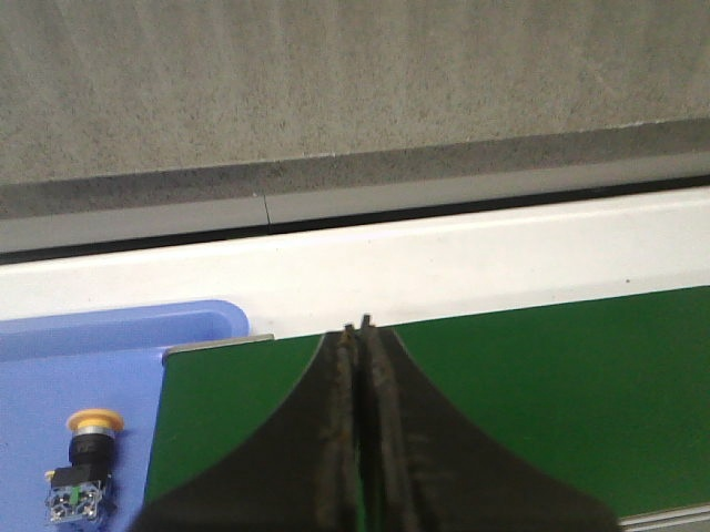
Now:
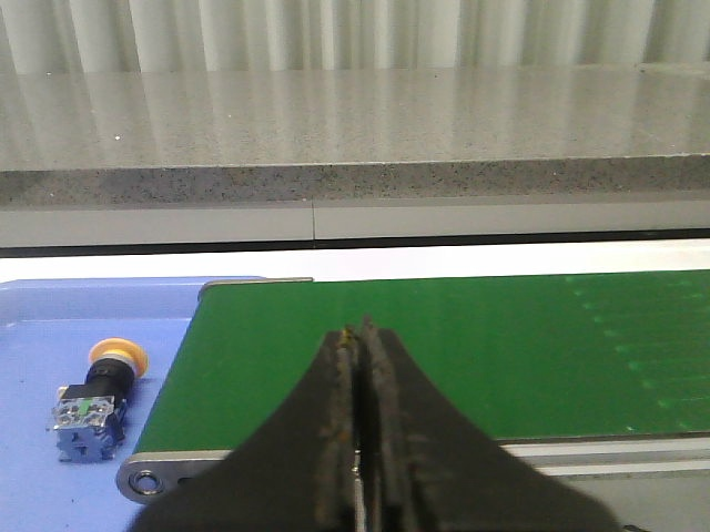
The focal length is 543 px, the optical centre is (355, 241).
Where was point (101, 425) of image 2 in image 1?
[94, 512]
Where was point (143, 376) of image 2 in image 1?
[122, 430]
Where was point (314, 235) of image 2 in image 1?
[269, 219]
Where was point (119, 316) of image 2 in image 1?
[84, 351]
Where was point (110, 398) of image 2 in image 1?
[97, 483]
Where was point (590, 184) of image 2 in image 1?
[543, 157]
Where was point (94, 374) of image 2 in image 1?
[76, 452]
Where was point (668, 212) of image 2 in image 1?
[617, 172]
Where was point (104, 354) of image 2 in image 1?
[81, 426]
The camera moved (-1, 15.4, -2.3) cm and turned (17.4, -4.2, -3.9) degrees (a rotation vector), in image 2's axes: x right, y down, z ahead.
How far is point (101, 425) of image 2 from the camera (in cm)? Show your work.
In image 1: (94, 512)
Lens distortion: small
Corrected for the turn = (94, 512) rotated by (-17.4, 4.2, 3.9) degrees = (62, 723)
Disparity in y = 723 - 425 = 298 px
Pixels from centre = 723 - 241 = 482 px
Depth = (focal length × move down - pixels from centre × move ahead) / disparity = (543 × 15.4 - 482 × (-2.3)) / 298 = (8362.2 - (-1108.6)) / 298 = 9470.8 / 298 = 31.8 cm
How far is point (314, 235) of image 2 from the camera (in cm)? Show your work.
In image 1: (269, 219)
Lens distortion: small
Corrected for the turn = (269, 219) rotated by (-17.4, 4.2, 3.9) degrees = (304, 382)
Disparity in y = 382 - 235 = 147 px
Pixels from centre = 382 - 241 = 141 px
Depth = (focal length × move down - pixels from centre × move ahead) / disparity = (543 × 15.4 - 141 × (-2.3)) / 147 = (8362.2 - (-324.3)) / 147 = 8686.5 / 147 = 59.1 cm
